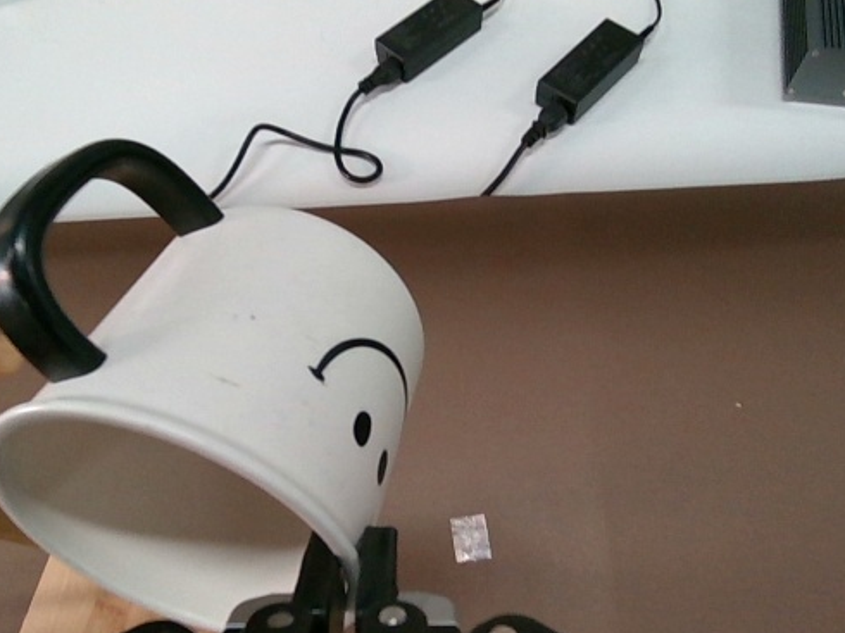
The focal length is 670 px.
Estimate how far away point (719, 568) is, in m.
0.433
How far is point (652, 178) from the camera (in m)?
0.583
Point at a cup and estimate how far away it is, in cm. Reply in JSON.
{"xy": [221, 426], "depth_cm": 12.8}
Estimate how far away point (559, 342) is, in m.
0.512
